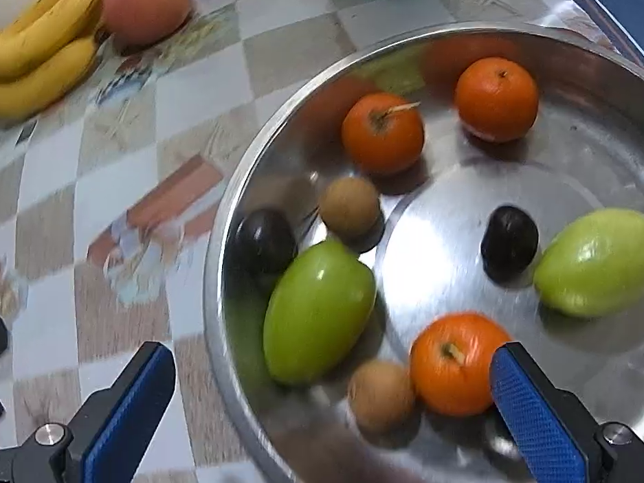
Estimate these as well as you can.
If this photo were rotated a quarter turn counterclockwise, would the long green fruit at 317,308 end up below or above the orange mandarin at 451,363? below
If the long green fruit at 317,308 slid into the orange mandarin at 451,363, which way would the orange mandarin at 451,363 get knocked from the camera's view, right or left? right
